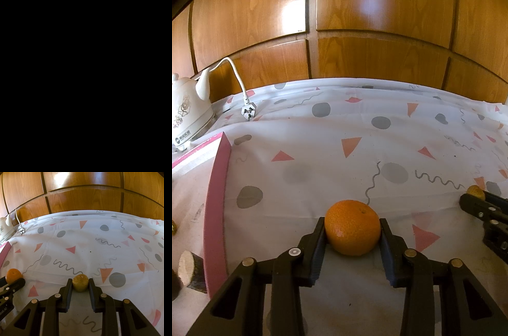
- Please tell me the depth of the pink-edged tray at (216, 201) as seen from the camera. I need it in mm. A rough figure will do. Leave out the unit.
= 112
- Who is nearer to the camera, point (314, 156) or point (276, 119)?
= point (314, 156)
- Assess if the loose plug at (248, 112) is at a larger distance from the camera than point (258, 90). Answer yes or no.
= no
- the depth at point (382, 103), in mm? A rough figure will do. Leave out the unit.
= 253
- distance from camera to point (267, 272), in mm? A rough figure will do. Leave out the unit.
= 62
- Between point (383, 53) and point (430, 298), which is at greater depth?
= point (383, 53)
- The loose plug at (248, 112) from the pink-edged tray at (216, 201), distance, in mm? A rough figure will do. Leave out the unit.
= 227
